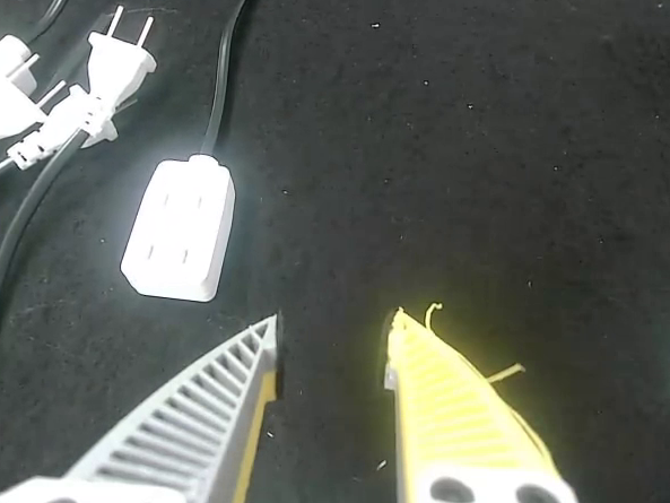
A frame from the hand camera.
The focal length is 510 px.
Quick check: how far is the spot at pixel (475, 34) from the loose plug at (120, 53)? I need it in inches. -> ~6.3 inches
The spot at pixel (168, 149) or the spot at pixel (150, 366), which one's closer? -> The spot at pixel (150, 366)
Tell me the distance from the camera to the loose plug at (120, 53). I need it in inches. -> ~7.6 inches
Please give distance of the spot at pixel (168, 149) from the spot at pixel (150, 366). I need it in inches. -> ~3.5 inches
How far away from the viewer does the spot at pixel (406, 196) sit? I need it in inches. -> ~8.2 inches
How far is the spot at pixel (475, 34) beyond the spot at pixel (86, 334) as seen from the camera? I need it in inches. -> ~2.5 inches
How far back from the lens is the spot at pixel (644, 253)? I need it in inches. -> ~8.0 inches
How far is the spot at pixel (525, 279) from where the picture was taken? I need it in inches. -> ~7.7 inches
